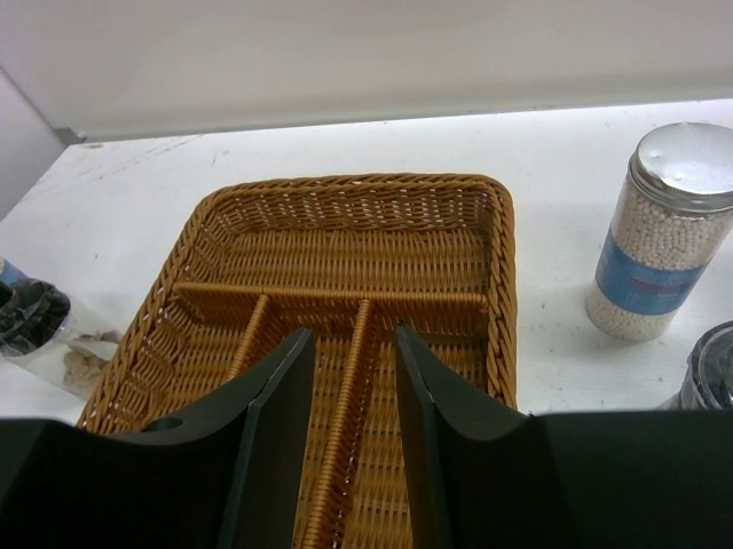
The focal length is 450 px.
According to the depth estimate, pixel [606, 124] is 477 mm from the camera.
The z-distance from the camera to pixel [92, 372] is 371 mm.
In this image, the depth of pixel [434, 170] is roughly 485 mm.
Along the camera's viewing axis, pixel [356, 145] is 541 mm out.
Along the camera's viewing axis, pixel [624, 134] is 461 mm out.
